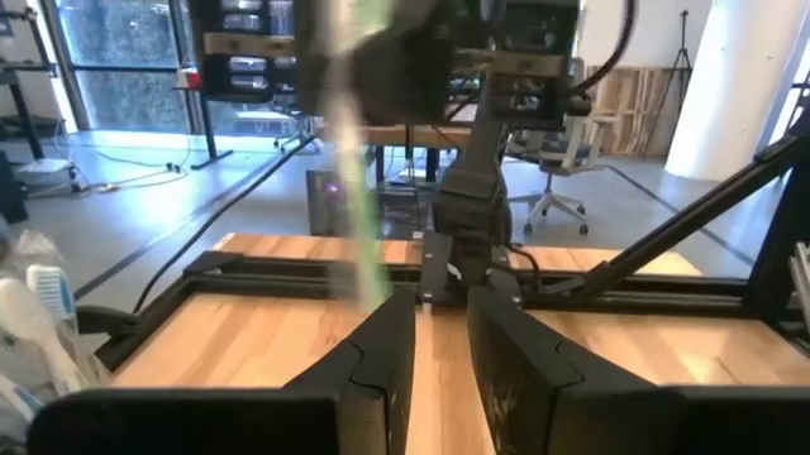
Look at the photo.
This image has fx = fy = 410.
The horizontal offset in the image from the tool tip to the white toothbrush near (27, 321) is 18.3 centimetres to the left.
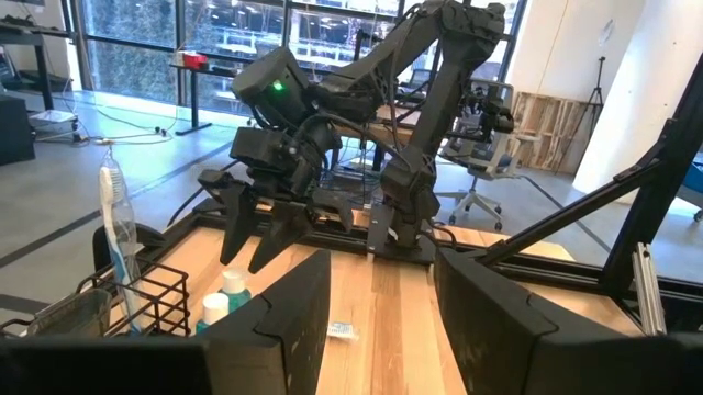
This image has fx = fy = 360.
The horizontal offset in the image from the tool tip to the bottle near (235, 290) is 13.3 centimetres to the left.
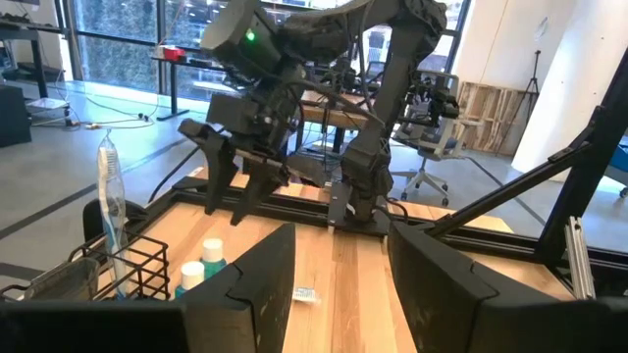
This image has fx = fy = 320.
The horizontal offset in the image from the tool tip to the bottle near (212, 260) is 13.1 centimetres to the left.
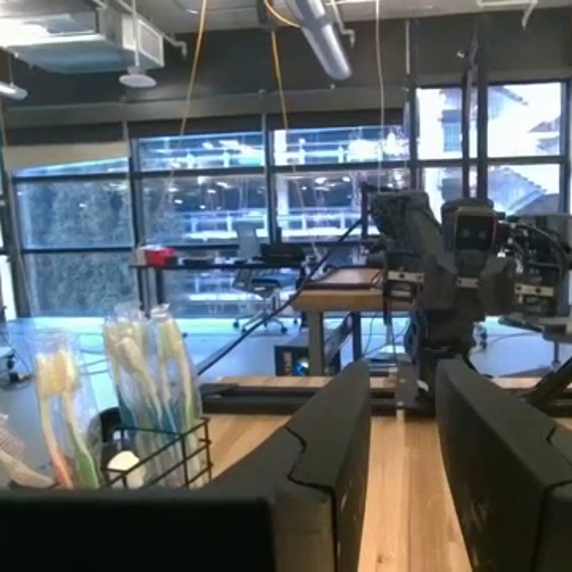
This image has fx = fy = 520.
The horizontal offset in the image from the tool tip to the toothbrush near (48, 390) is 23.0 centimetres to the left.
